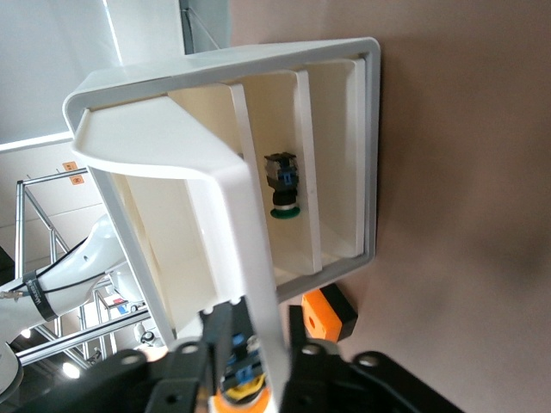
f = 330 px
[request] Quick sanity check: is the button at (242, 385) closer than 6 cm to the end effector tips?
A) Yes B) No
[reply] A) Yes
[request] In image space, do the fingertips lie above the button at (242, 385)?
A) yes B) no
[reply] A) yes
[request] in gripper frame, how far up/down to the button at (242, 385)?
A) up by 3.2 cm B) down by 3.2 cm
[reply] B) down by 3.2 cm
